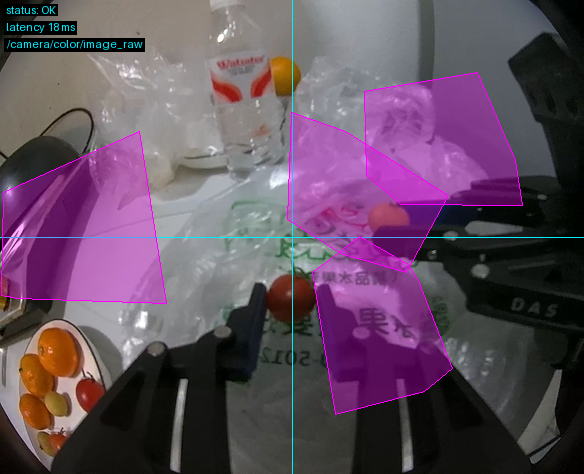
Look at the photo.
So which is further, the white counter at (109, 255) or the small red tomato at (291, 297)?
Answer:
the white counter
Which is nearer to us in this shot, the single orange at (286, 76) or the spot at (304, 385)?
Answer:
the spot at (304, 385)
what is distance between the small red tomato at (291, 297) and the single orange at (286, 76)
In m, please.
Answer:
about 0.415 m
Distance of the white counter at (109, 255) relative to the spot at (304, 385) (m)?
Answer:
about 0.244 m
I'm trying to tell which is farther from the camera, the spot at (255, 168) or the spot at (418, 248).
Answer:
the spot at (255, 168)
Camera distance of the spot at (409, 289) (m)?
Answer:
about 0.148 m
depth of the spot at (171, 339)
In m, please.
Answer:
about 0.092 m
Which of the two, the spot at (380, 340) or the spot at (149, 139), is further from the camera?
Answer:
the spot at (149, 139)
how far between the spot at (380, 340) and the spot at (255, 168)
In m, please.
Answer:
about 0.199 m
